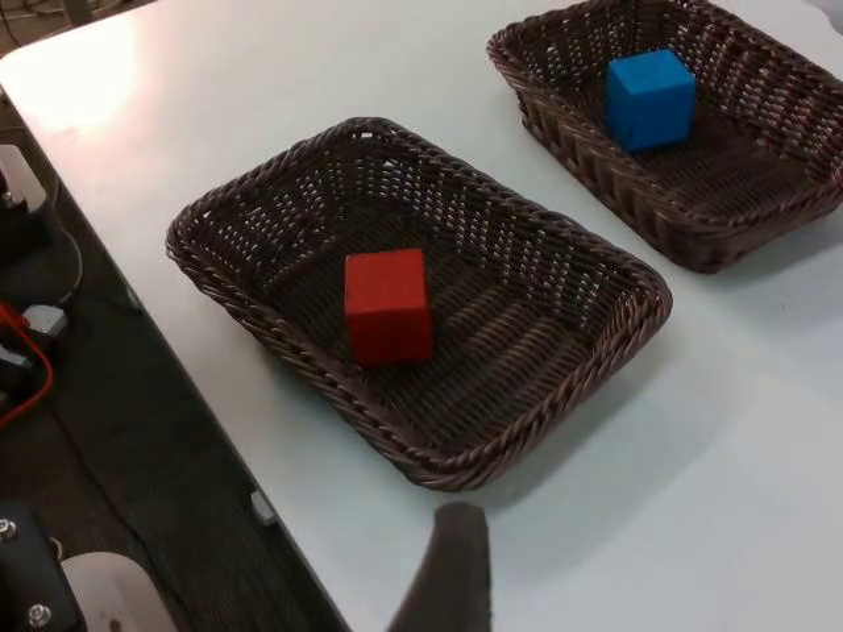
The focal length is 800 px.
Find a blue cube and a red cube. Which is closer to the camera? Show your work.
Blue cube: at (648, 99), depth ~ 59.2 cm
Red cube: at (389, 307), depth ~ 46.5 cm
Comparison: 46.5 < 59.2
Closer: red cube
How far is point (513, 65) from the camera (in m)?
0.621
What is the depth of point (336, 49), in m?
0.797
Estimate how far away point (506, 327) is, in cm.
51.7
